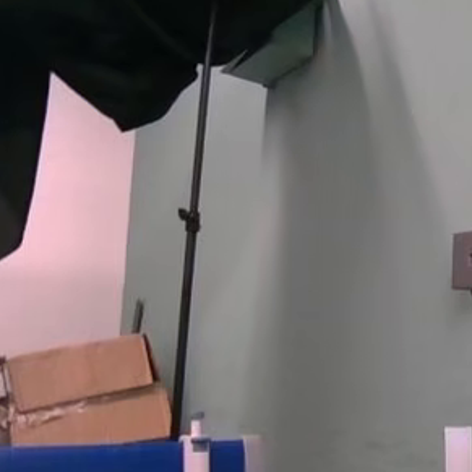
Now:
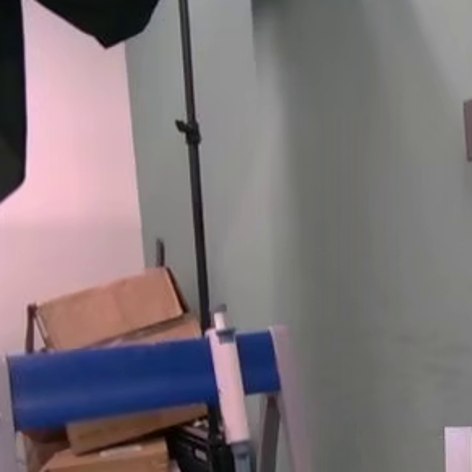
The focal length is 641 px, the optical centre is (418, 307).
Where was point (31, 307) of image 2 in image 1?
[0, 359]
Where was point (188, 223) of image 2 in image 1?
[172, 291]
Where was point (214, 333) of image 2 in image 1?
[189, 440]
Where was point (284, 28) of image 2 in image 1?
[294, 130]
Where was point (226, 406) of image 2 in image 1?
out of view
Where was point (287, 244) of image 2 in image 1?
[268, 331]
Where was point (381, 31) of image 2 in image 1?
[385, 152]
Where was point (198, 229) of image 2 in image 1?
[184, 314]
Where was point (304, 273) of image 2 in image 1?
[280, 363]
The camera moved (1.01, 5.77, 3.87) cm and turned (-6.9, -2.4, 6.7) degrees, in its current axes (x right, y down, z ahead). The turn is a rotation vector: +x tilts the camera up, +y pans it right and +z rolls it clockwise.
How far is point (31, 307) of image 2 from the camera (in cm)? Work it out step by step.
Same point in image 1: (0, 359)
Lens distortion: too large to triangulate
Estimated depth ≈ 168.4 cm
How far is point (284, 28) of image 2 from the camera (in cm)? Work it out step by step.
Same point in image 1: (294, 130)
Lens distortion: small
Corrected for the turn = (294, 130) rotated by (6.9, 2.4, -6.7) degrees = (292, 61)
Shift in y = 61 - 28 = 33 px
Pixels from centre = 61 - 307 = -246 px
Depth = (focal length · move down - pixels from centre · move ahead) / shift = (641 · 5.77 - (-246) · 3.87) / 33 = (3698.57 - (-952.02)) / 33 = 4650.59 / 33 = 140.9 cm
